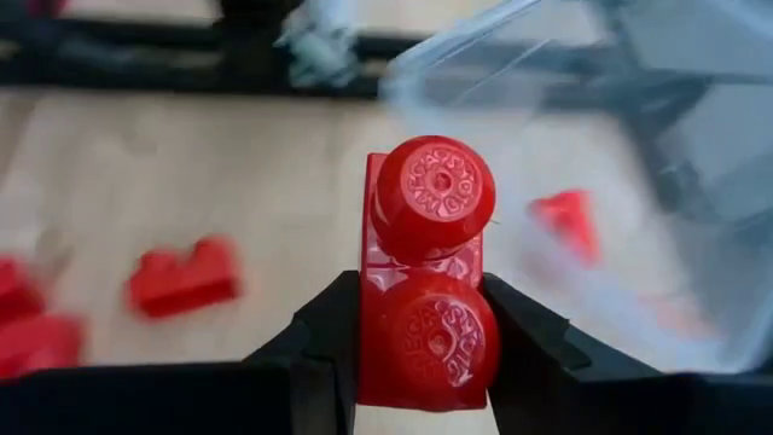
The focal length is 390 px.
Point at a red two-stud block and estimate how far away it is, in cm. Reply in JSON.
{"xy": [425, 266], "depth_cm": 9.0}
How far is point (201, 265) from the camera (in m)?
0.251
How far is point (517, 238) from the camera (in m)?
0.324
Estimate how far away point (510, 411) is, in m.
0.076
